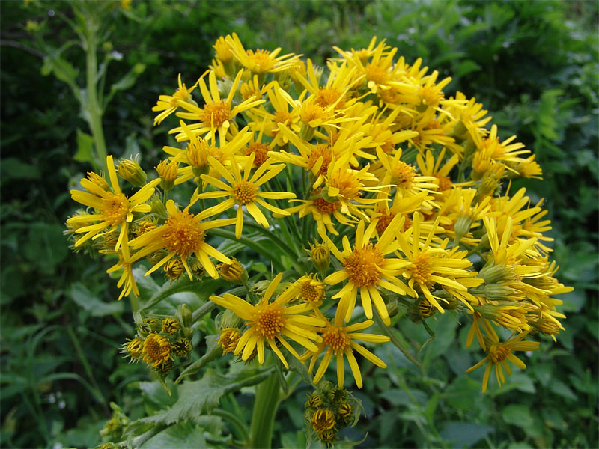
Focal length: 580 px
(1) Of the flower disc floret at 183,234 and the green leaf at 205,393, is the latter farther from the camera?
Solution: Yes.
(2) How far away does the flower cluster sit from the point where this was shot? In m, please. Roughly is fine.
Solution: The depth is 0.14 m.
(3) Estimate the distance from the camera to the daisy-like flower at 272,322. In m, please. Roughly is fine.
Solution: It's about 0.13 m away.
(4) I'd like to know the distance between the spot at pixel 311,153 and the daisy-like flower at 272,322. In m, please. Roughly is fine.
Solution: About 0.04 m.
